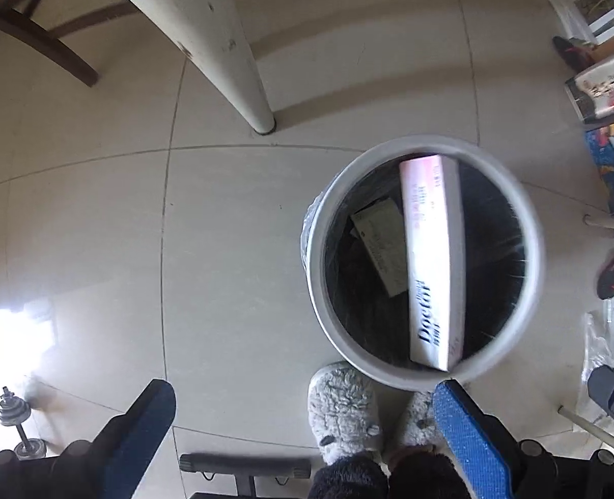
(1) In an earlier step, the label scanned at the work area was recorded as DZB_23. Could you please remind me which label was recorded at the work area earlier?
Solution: The label recorded earlier was DZB_23.
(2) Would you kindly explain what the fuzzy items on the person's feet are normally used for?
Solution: They are slippers, normally worn to keep feet warm and comfortable indoors.
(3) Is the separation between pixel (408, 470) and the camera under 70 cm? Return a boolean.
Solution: True
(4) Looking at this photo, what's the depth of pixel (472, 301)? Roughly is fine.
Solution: ~35 cm
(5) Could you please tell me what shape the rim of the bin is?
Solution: Round, like a ring
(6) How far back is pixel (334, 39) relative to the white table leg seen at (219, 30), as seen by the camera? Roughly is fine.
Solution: ~31 cm
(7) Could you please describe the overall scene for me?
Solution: The view looks down at a tiled floor, where a light-rimmed bin with a dark lining holds a long white box with printed lettering. A person in fuzzy grey slippers stands beside it, and a white furniture leg is nearby. Gripper fingers with blue pads show at the lower edge, and assorted items line the right side.
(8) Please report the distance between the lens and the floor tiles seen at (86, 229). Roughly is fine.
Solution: ~57 cm
